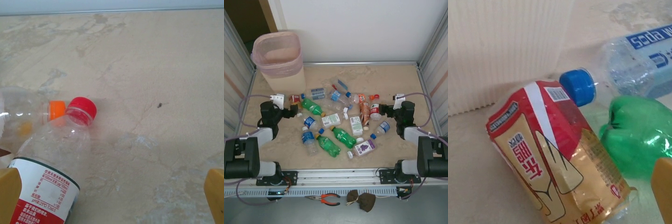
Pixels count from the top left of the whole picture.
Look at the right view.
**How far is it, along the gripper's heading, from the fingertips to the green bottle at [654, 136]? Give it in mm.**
60

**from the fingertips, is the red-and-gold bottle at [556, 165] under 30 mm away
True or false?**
false

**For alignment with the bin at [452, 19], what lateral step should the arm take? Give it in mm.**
46 to the left

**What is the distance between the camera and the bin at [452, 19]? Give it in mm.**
147

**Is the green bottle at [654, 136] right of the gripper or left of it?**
right

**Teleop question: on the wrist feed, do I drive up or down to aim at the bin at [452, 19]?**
up

